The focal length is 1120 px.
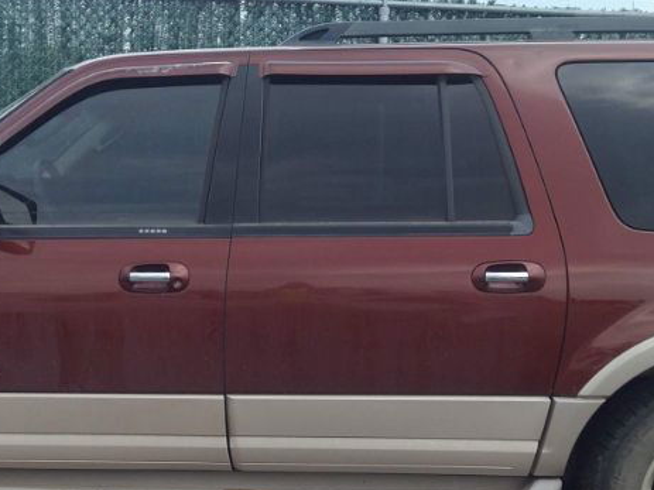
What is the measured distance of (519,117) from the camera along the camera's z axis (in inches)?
155

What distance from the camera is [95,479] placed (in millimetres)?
3855

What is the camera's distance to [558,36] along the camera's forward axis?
14.7ft

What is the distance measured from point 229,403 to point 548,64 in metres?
1.63

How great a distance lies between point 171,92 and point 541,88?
1296 mm

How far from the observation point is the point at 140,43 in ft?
25.8

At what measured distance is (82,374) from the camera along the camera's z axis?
3.75 meters

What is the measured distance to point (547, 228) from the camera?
380 centimetres

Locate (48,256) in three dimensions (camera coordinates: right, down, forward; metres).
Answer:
(-0.95, 0.04, 3.75)

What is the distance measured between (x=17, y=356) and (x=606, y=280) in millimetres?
1986

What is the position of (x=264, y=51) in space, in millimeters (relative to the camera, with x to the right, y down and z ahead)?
(-225, -693, 4049)

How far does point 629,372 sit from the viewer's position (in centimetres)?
374

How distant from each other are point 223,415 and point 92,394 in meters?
0.46

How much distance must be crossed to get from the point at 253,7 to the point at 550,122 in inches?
176

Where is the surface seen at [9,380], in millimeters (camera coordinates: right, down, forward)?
(-1088, 463, 3755)

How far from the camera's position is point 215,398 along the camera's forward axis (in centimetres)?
376

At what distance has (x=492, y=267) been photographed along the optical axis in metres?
3.74

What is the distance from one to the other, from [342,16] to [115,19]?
1.65 m
